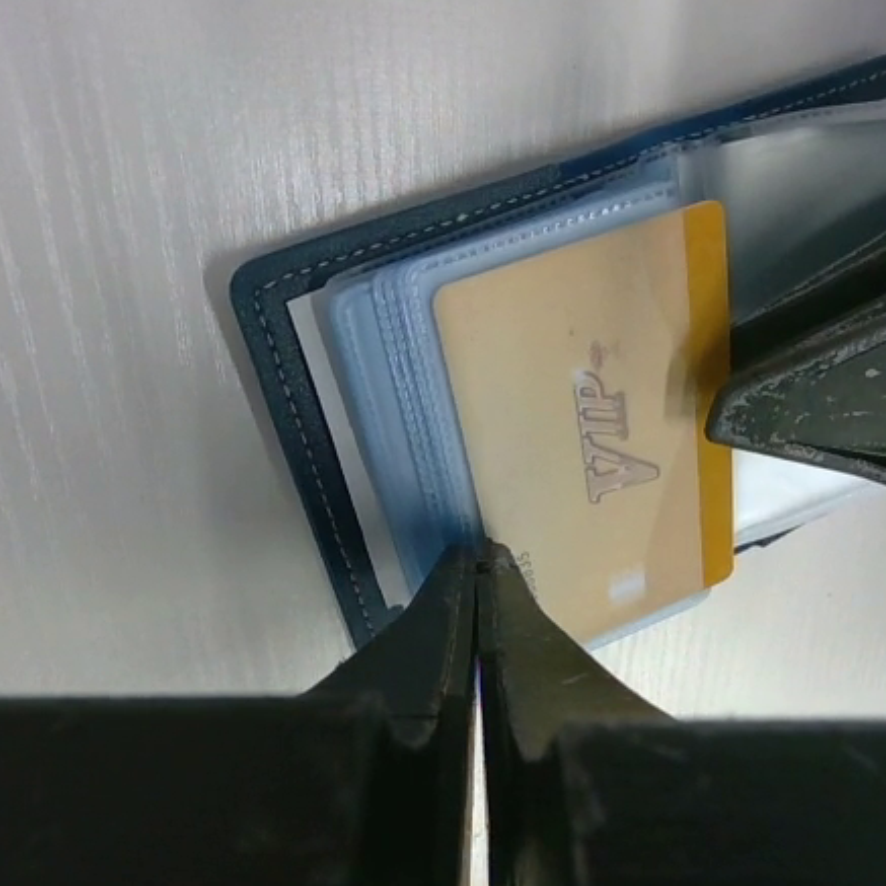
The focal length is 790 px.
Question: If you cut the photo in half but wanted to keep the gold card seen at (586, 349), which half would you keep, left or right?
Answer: Right.

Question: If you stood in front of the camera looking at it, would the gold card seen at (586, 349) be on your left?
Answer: Yes.

